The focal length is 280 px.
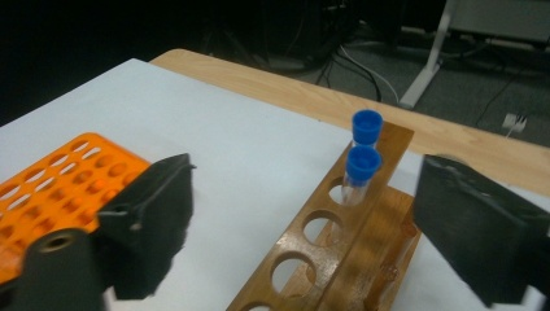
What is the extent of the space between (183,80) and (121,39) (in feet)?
2.96

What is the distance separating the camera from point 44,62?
901 millimetres

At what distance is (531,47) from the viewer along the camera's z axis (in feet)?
5.21

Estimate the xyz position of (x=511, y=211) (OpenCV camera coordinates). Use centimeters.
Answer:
(4.9, 1.2, 5.8)

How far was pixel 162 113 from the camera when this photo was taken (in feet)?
1.31

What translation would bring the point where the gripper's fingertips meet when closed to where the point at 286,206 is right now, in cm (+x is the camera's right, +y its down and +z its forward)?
(0.2, 4.3, 15.7)

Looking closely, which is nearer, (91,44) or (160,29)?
(91,44)

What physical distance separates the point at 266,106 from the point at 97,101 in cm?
27.0

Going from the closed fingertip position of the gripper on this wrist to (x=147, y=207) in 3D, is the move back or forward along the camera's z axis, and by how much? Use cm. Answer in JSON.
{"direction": "back", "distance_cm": 4.9}

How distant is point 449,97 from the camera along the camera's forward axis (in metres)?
1.37

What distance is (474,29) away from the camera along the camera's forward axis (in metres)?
1.30

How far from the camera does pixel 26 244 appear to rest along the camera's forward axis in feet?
0.69

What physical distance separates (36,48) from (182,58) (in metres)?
0.66

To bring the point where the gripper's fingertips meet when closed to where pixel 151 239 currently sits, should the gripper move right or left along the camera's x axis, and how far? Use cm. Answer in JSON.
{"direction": "left", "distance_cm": 3.8}

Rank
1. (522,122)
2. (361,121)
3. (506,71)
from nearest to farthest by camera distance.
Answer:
1. (361,121)
2. (522,122)
3. (506,71)

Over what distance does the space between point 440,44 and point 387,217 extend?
149.0 centimetres

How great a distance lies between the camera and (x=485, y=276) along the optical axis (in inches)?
2.51

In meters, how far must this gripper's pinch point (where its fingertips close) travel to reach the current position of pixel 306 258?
0.06

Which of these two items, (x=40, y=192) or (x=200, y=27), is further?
(x=200, y=27)

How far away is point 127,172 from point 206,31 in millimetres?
1410

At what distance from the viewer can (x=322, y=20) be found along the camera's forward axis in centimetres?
151.6

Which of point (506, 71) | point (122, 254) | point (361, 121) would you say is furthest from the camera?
point (506, 71)

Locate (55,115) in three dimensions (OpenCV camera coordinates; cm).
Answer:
(-32.8, -5.8, 41.9)

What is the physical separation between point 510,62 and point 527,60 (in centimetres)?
9.2

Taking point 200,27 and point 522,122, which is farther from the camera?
point 200,27

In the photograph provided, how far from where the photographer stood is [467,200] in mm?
68

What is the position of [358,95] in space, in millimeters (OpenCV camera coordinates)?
(435, -309, 1456)
